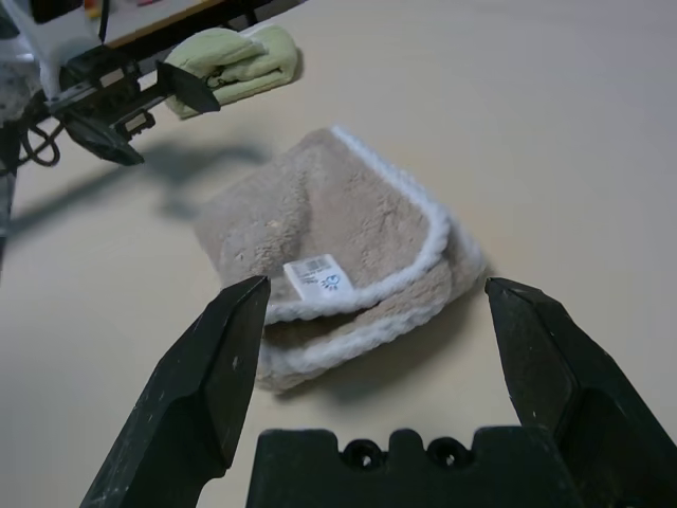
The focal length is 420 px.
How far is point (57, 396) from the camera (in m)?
0.249
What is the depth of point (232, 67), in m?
0.496
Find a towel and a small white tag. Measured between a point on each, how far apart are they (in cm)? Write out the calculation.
Towel: at (330, 198), depth ≈ 24.8 cm
Small white tag: at (315, 277), depth ≈ 21.1 cm
Gap in the image plane ≈ 4.6 cm
Depth gap = 24.8 - 21.1 = 3.7 cm
Straight-line distance = sqrt(gap in the image plane^2 + depth gap^2) = sqrt(4.6^2 + 3.7^2) = 5.9 cm
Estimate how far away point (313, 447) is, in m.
0.064
